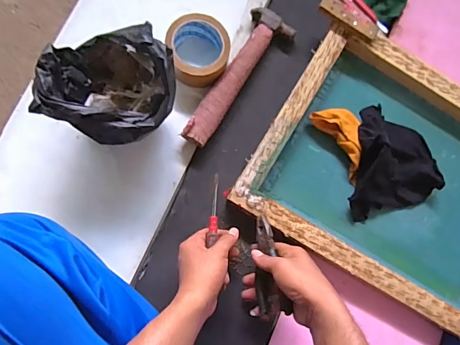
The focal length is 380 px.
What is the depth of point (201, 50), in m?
0.589
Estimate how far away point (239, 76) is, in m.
0.612
